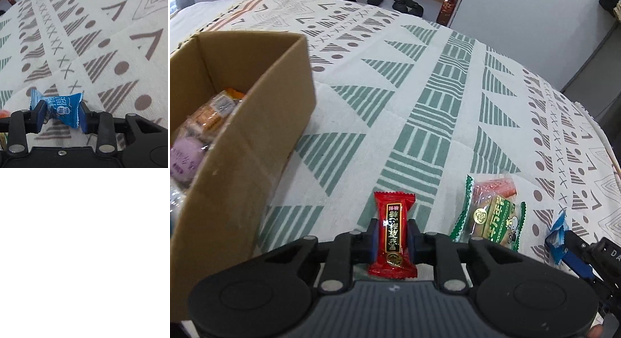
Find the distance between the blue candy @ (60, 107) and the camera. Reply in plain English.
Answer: The z-distance from the camera to the blue candy @ (60, 107) is 13.2 centimeters.
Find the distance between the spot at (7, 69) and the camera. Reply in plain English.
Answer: The z-distance from the camera to the spot at (7, 69) is 25.0 centimeters.
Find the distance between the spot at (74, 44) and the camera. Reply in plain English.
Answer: The z-distance from the camera to the spot at (74, 44) is 20.9 centimeters.
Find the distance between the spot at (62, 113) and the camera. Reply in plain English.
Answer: The z-distance from the camera to the spot at (62, 113) is 13.2 centimeters.
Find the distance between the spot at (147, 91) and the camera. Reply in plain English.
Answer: The z-distance from the camera to the spot at (147, 91) is 14.2 centimeters.
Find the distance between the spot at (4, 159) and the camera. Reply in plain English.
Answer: The z-distance from the camera to the spot at (4, 159) is 4.9 centimeters.
